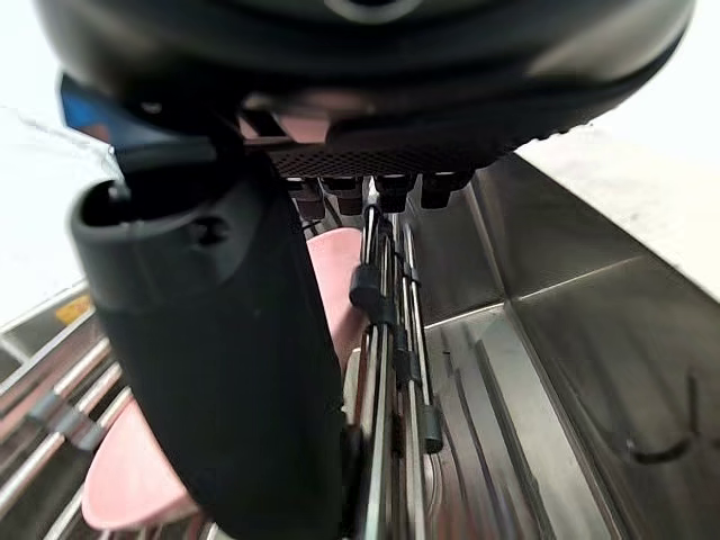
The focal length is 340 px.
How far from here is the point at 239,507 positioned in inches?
2.51

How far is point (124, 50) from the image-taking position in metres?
0.043

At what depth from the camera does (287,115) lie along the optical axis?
5.5 centimetres

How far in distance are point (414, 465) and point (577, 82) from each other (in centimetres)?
9.7

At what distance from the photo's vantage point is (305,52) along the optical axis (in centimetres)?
4.4

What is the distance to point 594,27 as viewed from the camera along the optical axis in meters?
0.043

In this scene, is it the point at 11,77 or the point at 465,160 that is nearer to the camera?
the point at 465,160

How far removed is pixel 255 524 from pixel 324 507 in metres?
0.015

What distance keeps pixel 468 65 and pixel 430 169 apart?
0.035 m

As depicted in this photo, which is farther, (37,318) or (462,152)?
(37,318)

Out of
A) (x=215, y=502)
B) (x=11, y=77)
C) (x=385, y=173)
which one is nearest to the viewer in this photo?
(x=215, y=502)

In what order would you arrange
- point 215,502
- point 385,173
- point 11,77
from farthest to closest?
point 11,77 → point 385,173 → point 215,502

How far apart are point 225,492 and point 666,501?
245 millimetres

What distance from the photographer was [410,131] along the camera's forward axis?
0.061m

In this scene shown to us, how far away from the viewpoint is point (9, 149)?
1.385 feet

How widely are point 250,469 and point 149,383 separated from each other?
0.024 meters

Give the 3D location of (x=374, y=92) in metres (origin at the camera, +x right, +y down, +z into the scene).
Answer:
(0.001, -0.027, 0.051)

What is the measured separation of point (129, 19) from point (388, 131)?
0.127 feet

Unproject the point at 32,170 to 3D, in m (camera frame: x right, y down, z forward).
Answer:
(-0.434, -0.136, 0.436)

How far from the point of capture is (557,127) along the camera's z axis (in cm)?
6.0

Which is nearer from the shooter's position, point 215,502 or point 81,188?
point 215,502

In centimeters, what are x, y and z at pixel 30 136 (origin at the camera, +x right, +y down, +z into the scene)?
(-41.5, -17.2, 41.3)

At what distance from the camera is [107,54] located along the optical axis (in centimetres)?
4.4
